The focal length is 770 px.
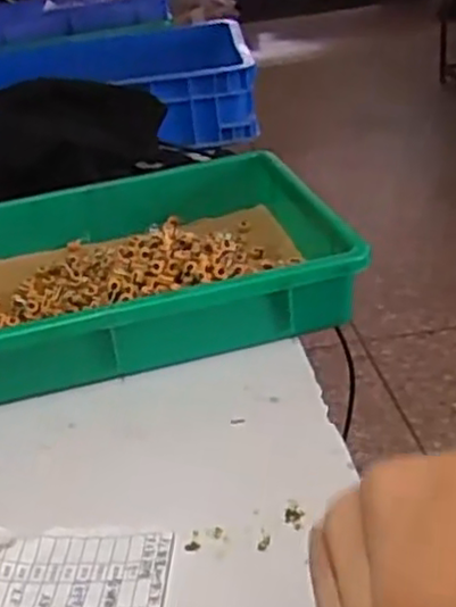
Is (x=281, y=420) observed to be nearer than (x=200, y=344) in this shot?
Yes

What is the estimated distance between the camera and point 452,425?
1555 millimetres

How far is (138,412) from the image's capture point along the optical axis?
50.1 centimetres

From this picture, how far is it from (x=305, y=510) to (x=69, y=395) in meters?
0.188

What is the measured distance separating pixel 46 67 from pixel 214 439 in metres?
1.032

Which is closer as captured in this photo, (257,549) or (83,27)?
(257,549)

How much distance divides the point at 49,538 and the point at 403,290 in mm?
1711

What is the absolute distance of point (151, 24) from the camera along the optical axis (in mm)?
1454

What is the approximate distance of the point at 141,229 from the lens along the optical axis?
2.422ft

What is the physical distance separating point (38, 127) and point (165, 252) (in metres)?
0.300

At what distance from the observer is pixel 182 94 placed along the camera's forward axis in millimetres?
893

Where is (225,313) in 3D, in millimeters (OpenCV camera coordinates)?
(-2, 6, 521)

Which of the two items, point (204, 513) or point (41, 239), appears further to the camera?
point (41, 239)

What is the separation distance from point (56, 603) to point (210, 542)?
0.082 m

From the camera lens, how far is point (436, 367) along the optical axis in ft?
5.652

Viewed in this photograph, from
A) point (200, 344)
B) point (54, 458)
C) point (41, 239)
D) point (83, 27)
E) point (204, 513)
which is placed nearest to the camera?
point (204, 513)

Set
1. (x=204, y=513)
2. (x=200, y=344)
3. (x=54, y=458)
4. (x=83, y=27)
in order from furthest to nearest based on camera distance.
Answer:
(x=83, y=27) > (x=200, y=344) > (x=54, y=458) > (x=204, y=513)

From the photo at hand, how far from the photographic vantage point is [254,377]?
1.701 feet

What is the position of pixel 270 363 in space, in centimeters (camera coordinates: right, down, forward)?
(2.8, 4.0, 53.0)

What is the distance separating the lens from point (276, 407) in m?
0.489

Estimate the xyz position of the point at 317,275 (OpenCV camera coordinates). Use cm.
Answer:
(6.0, -1.9, 52.2)

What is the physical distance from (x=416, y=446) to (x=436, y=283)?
0.635 metres

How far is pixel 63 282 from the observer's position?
0.637m
